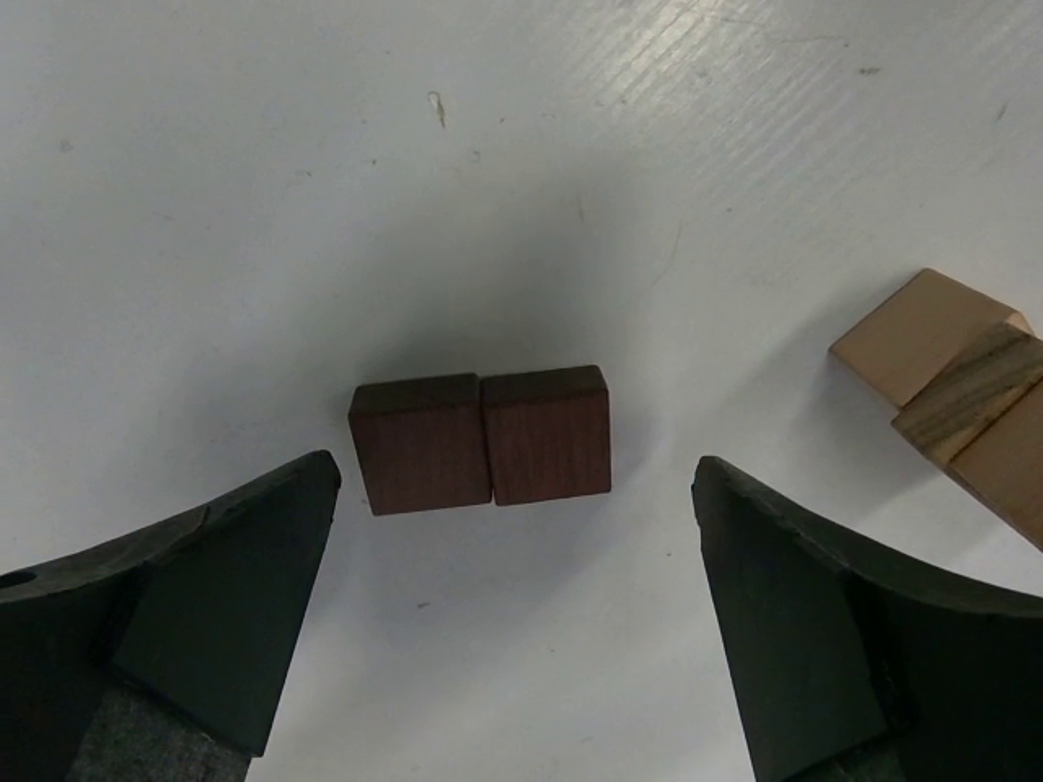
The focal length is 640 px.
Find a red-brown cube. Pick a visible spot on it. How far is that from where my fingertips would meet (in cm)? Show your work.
Where the fingertips would meet: pixel (511, 467), depth ≈ 14.9 cm
Red-brown cube: pixel (548, 440), depth ≈ 14.9 cm
Forward = object depth − fingertip depth = 14.9 − 14.9 = 0.0 cm
Right of the fingertips ≈ 0.8 cm
Down from the fingertips ≈ -0.6 cm
Straight-line distance = √(forward² + right² + down²) = √(0.0² + 0.8² + (-0.6)²) = 1.0 cm
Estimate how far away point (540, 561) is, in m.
0.186
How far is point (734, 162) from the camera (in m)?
0.137
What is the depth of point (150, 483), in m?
0.162
